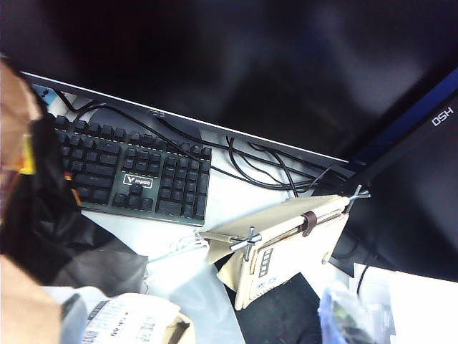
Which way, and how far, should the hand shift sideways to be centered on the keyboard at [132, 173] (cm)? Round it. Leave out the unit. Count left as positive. +16
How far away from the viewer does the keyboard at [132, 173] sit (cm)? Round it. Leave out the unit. 51
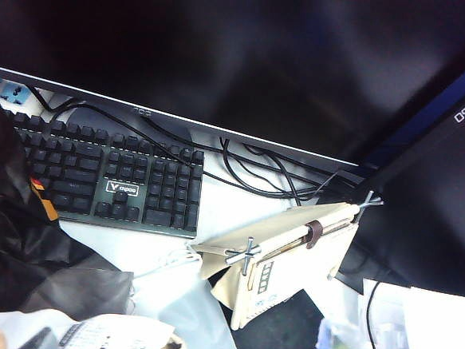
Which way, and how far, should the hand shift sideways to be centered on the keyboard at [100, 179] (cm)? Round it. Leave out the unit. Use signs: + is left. +17
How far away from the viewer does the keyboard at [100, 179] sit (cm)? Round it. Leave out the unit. 50
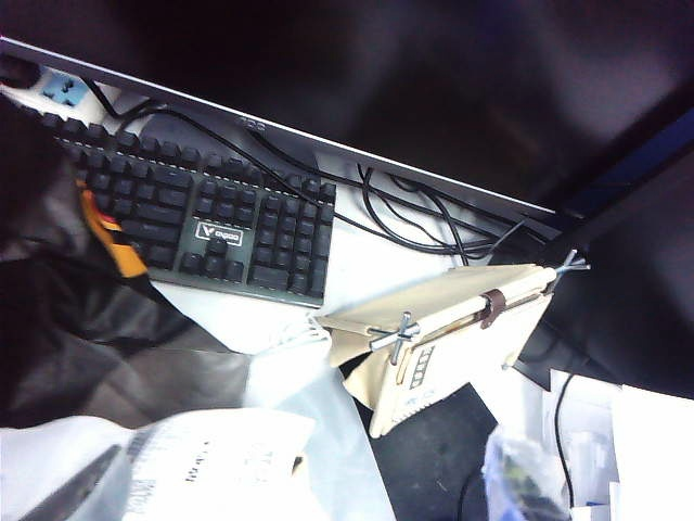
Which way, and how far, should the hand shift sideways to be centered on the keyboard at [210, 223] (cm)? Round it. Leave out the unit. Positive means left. +14
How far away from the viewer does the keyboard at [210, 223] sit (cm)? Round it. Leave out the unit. 48
